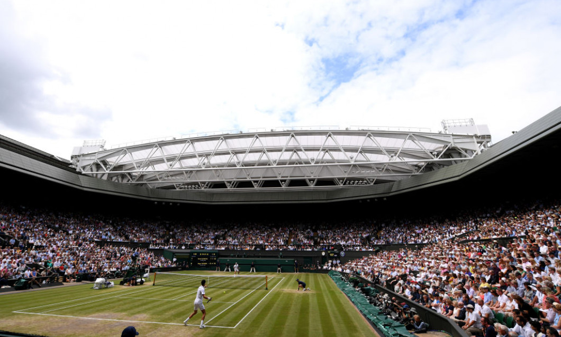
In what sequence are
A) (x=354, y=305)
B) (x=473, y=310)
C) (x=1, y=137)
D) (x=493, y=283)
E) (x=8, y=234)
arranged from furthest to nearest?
1. (x=1, y=137)
2. (x=8, y=234)
3. (x=354, y=305)
4. (x=493, y=283)
5. (x=473, y=310)

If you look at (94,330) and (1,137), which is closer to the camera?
(94,330)

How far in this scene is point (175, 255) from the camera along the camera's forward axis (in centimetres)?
4094

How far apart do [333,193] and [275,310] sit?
3143cm

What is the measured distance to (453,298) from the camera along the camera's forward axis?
12.2 meters

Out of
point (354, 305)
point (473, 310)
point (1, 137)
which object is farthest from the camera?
point (1, 137)

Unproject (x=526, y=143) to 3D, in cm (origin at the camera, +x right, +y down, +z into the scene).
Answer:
(1727, -172, 2044)

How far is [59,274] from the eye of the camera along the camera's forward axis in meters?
23.9

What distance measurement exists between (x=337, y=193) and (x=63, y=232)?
3693 cm

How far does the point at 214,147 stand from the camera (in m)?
37.6

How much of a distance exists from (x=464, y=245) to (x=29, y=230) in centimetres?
4308

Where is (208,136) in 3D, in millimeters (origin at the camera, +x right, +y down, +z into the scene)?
(-8633, -3826, 34844)

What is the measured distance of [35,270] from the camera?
2219 cm

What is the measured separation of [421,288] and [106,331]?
14747 mm

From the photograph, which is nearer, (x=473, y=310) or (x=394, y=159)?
(x=473, y=310)

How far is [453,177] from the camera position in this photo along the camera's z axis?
98.5ft

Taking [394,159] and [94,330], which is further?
[394,159]

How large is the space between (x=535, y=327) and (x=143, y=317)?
13642 millimetres

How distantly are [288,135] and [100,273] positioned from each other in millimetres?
22979

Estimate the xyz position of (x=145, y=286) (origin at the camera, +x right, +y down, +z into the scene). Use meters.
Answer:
(-10.36, 9.06, 22.34)

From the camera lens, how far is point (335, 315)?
45.9ft

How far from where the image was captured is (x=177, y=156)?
3900 cm

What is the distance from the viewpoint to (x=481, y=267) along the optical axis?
1377 cm
